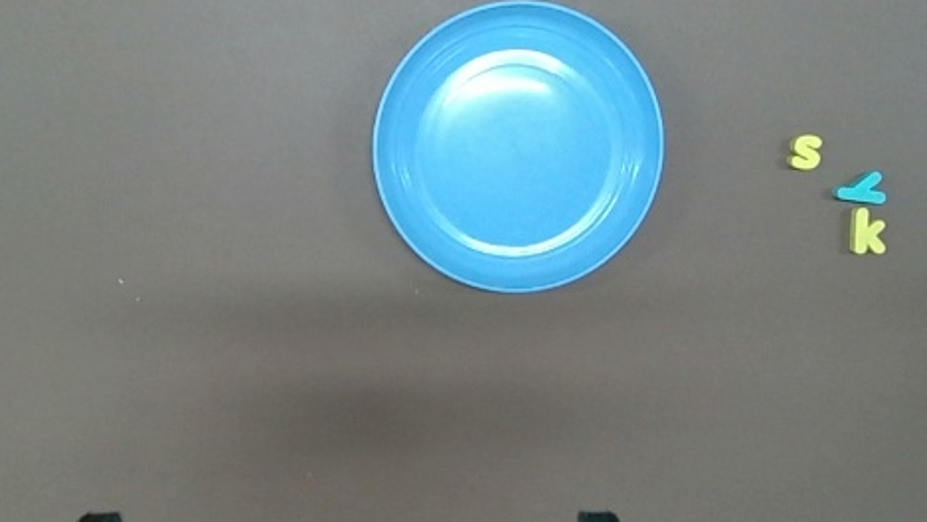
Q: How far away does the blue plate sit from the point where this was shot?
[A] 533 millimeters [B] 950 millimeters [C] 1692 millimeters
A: [A] 533 millimeters
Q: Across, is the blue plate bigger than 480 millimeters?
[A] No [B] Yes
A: [A] No
